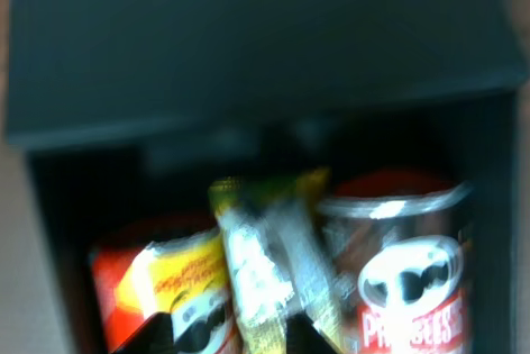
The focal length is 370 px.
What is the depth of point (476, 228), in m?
0.166
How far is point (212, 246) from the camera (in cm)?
16.9
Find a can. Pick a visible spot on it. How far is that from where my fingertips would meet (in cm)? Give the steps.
Where the fingertips would meet: pixel (223, 331), depth ≈ 9.5 cm
Can: pixel (398, 224), depth ≈ 15.8 cm
Forward = object depth - fingertip depth = 15.8 - 9.5 = 6.3 cm
Right of the fingertips ≈ 7.5 cm
Down from the fingertips ≈ -2.4 cm
Distance = √(forward² + right² + down²) = √(6.3² + 7.5² + (-2.4)²) = 10.1 cm
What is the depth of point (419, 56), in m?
0.132
